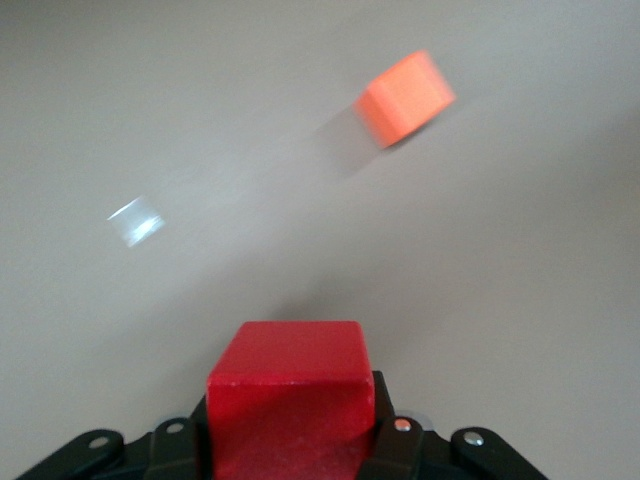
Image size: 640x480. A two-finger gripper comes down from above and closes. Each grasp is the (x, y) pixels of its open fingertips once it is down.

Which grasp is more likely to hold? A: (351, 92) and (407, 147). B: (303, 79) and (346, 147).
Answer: A

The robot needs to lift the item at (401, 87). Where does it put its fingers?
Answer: [[364, 66], [415, 152]]

